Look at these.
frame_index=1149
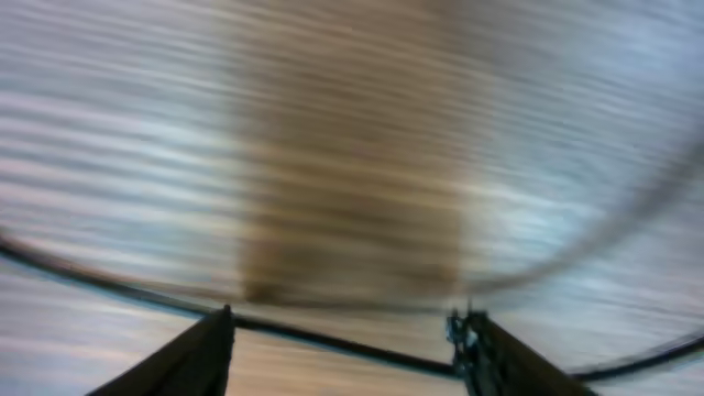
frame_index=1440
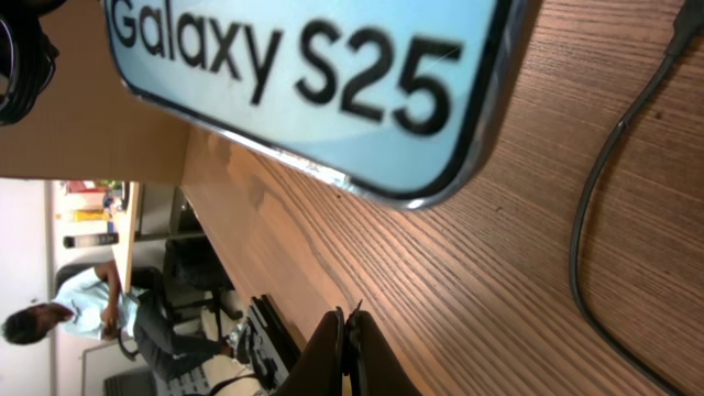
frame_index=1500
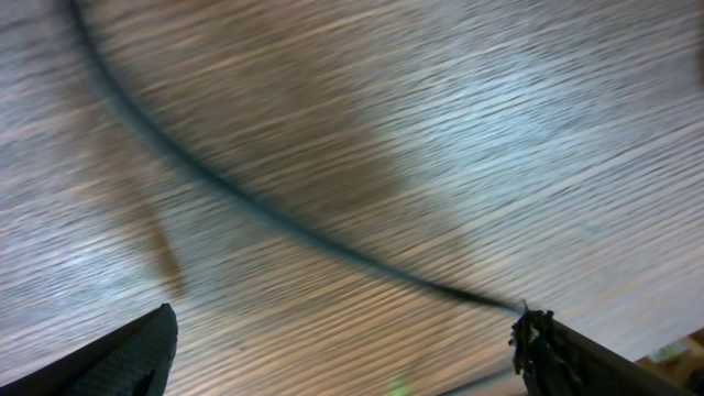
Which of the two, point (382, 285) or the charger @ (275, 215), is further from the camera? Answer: point (382, 285)
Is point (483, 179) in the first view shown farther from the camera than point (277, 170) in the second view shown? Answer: no
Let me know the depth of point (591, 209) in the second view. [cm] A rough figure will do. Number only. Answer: 18
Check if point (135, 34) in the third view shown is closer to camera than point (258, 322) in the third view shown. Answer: yes
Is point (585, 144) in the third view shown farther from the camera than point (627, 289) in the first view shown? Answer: yes
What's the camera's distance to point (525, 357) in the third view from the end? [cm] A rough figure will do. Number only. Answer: 7
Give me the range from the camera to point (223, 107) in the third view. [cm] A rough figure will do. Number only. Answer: 8
